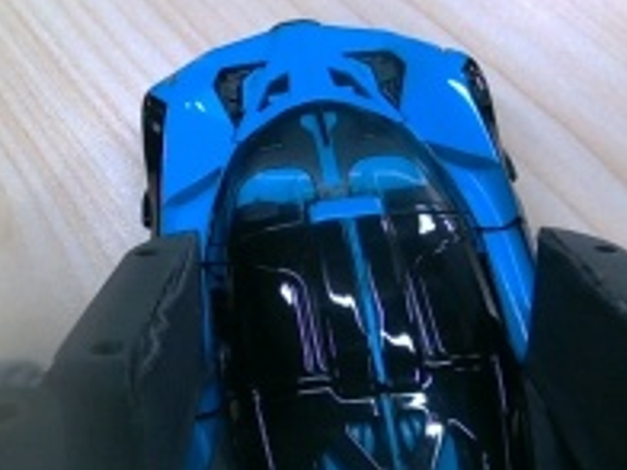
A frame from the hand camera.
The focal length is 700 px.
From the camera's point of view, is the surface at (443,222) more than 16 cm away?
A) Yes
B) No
B)
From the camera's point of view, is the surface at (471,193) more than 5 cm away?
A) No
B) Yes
B)
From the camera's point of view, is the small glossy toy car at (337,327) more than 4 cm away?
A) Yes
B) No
A)
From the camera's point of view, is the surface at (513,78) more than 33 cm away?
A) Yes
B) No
B)
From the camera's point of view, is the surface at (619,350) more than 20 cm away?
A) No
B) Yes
A)
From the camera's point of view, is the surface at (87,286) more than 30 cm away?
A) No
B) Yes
A)
